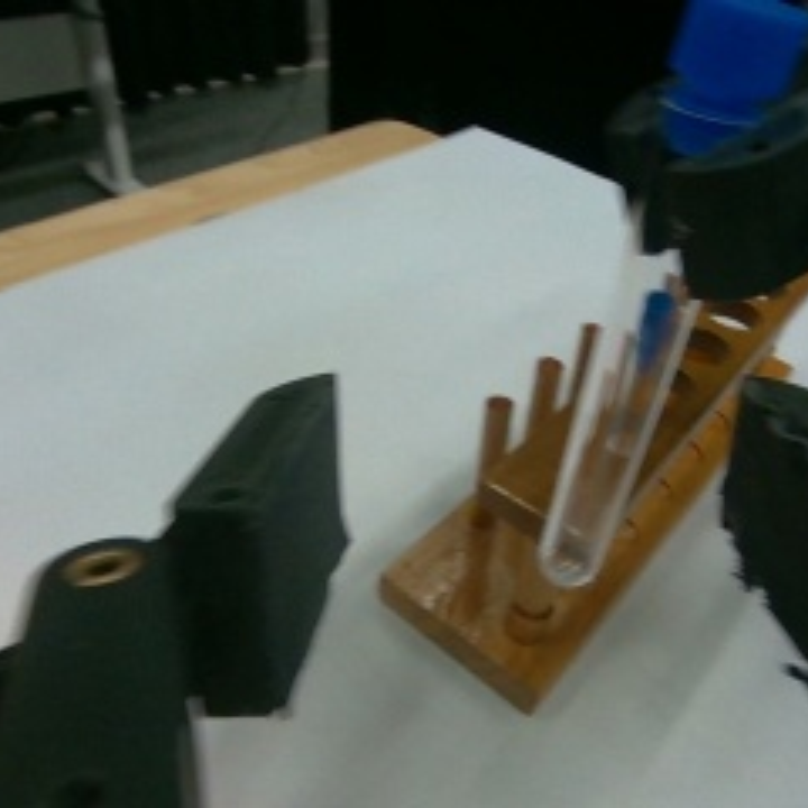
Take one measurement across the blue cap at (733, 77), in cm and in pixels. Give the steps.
Real size ≈ 1.5 cm
Edges: (675, 50), (773, 96)
Size in the image = √((773 − 675)² + (96 − 50)²) = 108 px
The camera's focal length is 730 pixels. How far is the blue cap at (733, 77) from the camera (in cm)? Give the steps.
Distance from the camera = focal length × real size ÷ size in the image = 730 × 1.5 ÷ 108 = 10.1 cm
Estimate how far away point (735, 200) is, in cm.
10.0
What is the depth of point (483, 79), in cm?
123.0
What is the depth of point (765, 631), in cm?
27.2
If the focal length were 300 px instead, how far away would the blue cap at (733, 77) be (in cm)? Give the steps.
Distance from the camera = focal length × real size ÷ size in the image = 300 × 1.5 ÷ 108 = 4.2 cm
